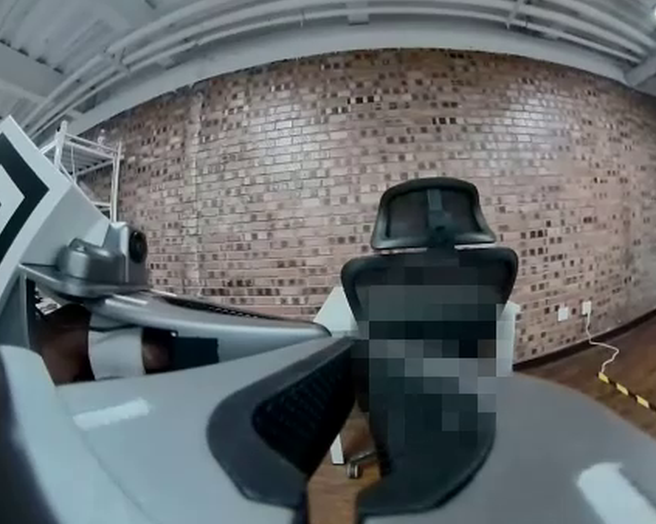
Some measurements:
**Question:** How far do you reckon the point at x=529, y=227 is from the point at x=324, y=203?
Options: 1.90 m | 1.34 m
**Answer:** 1.34 m

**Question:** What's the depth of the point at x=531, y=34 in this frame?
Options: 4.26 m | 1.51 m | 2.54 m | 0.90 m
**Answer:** 0.90 m

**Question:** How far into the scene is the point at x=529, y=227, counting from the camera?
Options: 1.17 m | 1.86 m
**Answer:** 1.17 m

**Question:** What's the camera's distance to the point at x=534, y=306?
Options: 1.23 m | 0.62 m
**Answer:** 1.23 m

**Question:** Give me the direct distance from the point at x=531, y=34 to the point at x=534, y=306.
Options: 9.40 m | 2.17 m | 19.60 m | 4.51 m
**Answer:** 2.17 m

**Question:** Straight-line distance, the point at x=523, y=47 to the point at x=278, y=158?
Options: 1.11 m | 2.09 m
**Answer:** 2.09 m

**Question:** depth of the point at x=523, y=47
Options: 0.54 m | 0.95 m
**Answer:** 0.95 m

